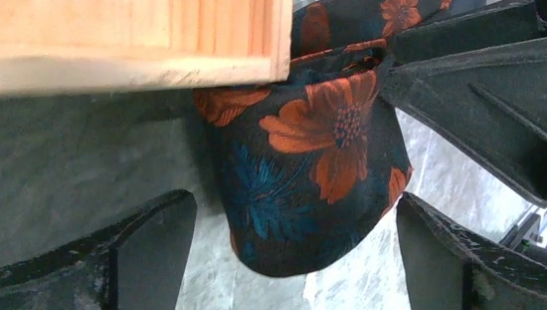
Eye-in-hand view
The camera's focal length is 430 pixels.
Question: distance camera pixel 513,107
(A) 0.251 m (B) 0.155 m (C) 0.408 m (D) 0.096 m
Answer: B

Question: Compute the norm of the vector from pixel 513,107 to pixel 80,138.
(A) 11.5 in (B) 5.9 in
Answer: B

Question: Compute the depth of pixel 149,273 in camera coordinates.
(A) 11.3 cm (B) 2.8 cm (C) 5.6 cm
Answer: A

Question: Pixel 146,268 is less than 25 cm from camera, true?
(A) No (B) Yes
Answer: B

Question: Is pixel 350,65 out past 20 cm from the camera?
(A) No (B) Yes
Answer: A

